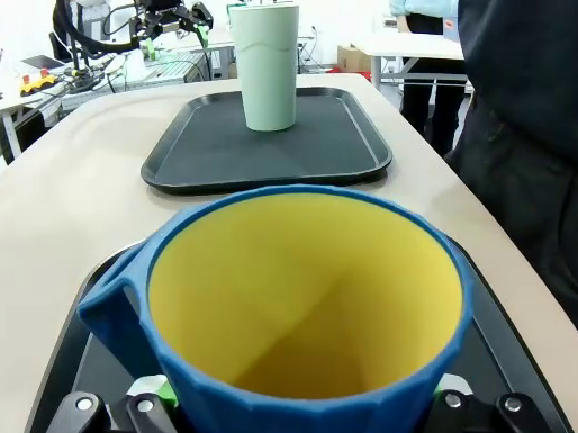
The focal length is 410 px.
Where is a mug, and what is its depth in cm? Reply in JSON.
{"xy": [304, 315], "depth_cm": 13.7}
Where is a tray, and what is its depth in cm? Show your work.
Position in the image: (206, 152)
Edge pixels: (155, 147), (378, 132)
Size in the image = sqrt((378 - 155)**2 + (147 - 132)**2) = 224 px
Physical size ~ 26.6 cm
Distance from the camera = focal length * physical size / size in the image = 410 * 26.6 / 224 = 48.7 cm
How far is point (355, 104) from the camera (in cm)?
56.5
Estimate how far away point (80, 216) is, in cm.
35.8
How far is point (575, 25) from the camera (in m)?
0.243
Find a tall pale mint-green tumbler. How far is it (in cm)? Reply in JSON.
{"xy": [263, 30], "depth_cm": 43.8}
